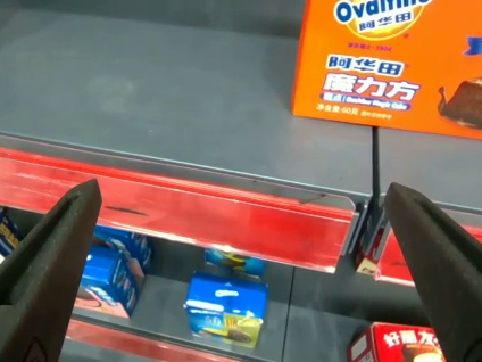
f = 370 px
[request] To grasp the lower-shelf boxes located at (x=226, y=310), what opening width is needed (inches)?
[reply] 4.2 inches
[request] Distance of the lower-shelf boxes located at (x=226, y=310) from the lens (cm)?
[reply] 49.1 centimeters
